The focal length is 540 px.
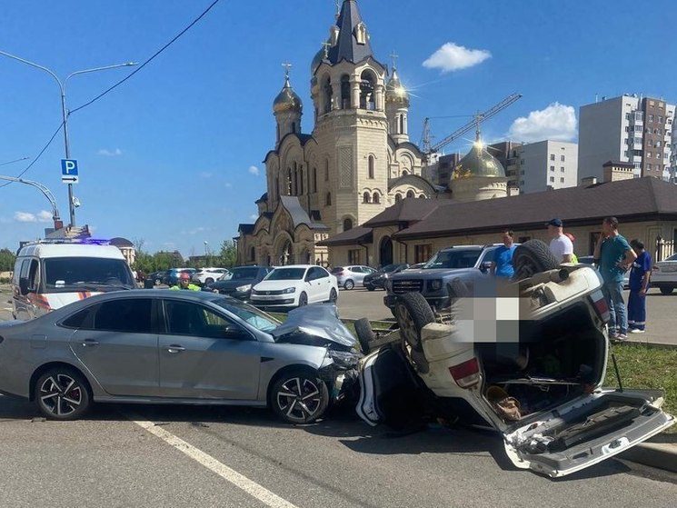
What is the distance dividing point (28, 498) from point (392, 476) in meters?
2.70

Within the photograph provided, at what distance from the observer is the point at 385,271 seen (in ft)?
108

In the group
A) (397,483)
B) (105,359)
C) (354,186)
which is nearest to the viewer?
(397,483)

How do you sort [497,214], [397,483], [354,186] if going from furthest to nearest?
[354,186], [497,214], [397,483]

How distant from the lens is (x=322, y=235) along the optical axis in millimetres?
53748

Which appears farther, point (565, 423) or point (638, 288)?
point (638, 288)

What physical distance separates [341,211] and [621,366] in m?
47.8

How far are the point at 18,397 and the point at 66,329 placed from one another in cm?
90

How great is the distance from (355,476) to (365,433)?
110cm

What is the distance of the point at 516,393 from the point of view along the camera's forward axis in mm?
5099

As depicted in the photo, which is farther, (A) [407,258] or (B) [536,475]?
(A) [407,258]

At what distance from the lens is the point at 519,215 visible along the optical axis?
34.7 m

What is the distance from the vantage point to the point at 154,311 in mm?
6045

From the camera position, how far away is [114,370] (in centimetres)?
588

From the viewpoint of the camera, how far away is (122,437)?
5311mm

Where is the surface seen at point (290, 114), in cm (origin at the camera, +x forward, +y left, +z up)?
(6668, 591, 1719)

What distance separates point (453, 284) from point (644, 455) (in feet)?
6.83

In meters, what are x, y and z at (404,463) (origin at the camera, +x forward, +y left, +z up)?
(4.58, -0.56, -1.76)

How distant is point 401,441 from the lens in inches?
202

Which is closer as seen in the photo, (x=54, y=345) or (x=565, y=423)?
(x=565, y=423)

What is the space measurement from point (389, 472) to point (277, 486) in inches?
35.9

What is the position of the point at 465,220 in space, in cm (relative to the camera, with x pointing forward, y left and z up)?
(3782, -886, 234)

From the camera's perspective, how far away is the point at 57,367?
5943 mm
